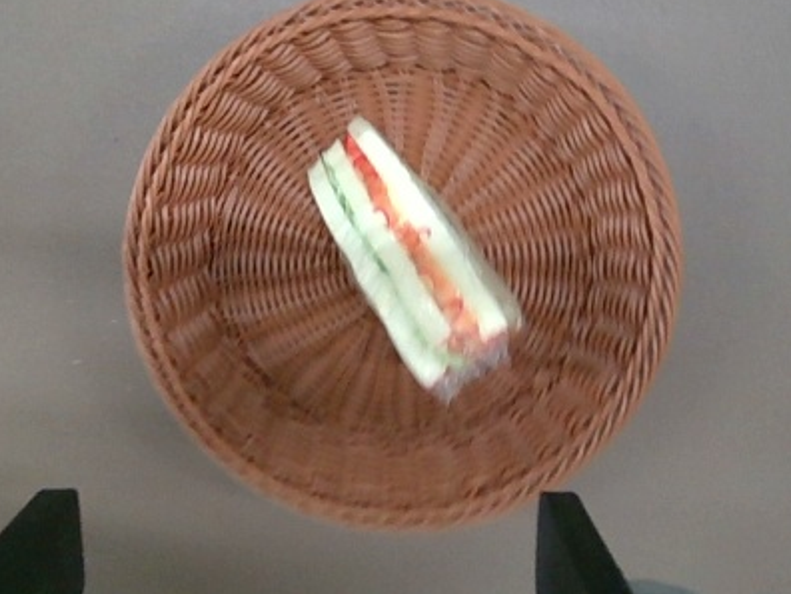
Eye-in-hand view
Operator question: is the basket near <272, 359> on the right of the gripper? No
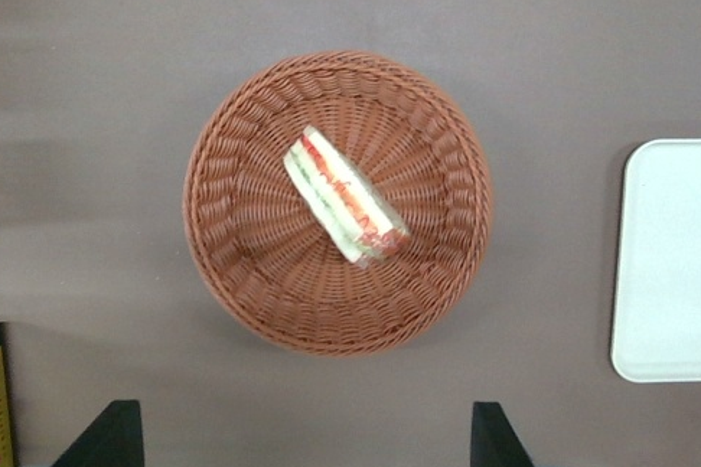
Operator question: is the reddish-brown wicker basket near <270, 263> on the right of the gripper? No
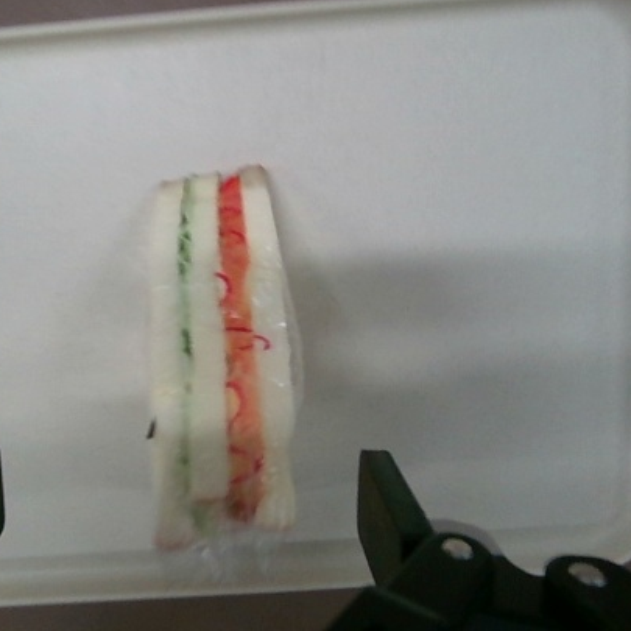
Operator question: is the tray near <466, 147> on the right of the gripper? Yes
